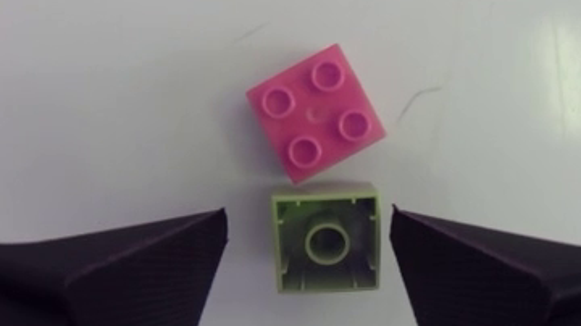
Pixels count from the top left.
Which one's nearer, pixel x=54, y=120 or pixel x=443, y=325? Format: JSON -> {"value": "pixel x=443, y=325"}
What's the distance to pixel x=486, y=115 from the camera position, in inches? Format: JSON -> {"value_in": 4.7}
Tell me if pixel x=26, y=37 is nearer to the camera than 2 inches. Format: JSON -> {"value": false}
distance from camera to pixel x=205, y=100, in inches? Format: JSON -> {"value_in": 5.0}
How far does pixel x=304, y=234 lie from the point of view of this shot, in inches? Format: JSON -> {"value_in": 4.4}
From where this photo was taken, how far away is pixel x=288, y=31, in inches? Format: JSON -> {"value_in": 4.8}
